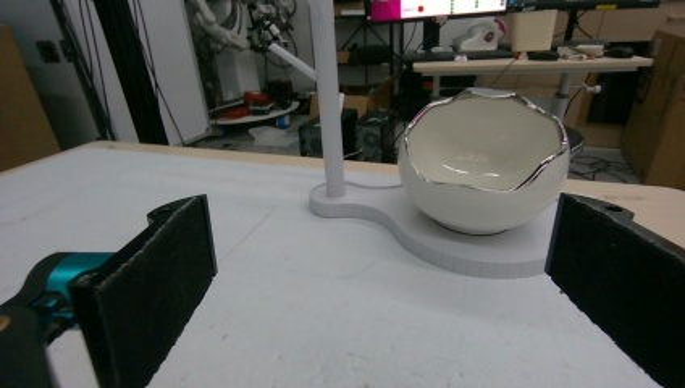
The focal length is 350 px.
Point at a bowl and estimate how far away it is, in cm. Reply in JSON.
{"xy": [483, 162], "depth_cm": 31.7}
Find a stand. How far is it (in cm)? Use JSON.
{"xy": [380, 214], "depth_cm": 34.1}
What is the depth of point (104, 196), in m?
0.441
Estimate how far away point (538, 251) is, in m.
0.272
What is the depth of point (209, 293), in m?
0.271
